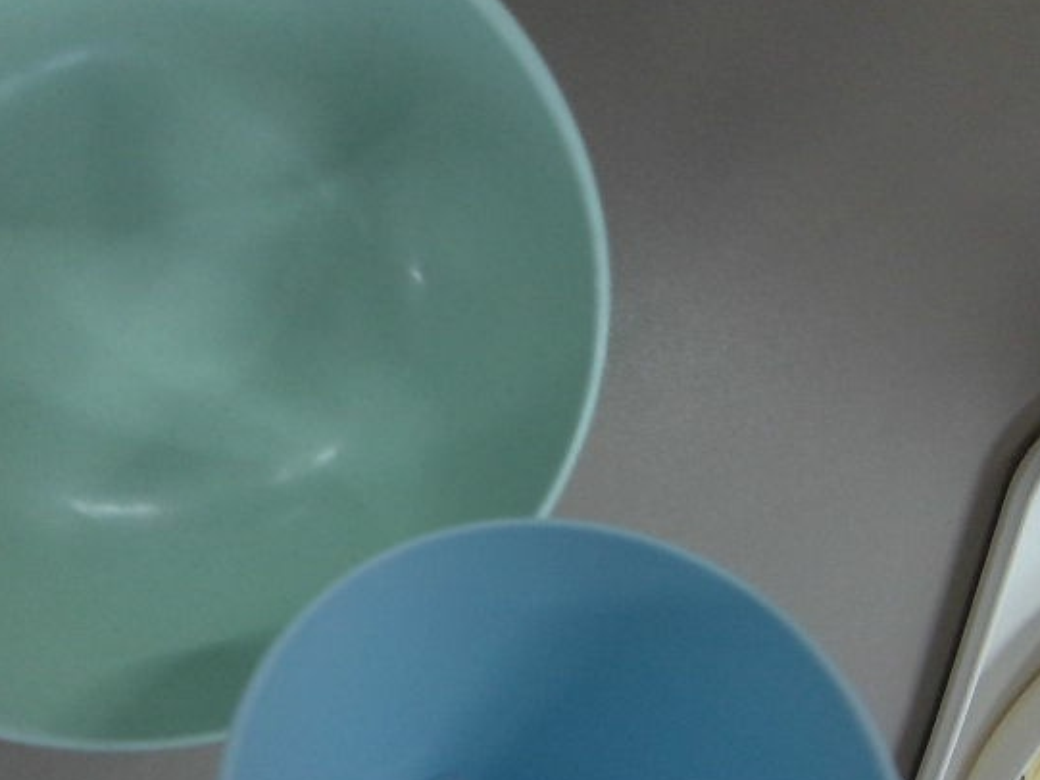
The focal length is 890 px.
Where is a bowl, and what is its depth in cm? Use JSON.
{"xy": [131, 377], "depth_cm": 19.1}
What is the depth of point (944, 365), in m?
0.289
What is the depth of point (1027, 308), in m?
0.292
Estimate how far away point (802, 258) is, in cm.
24.9
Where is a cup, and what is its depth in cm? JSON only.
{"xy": [610, 686], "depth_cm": 14.8}
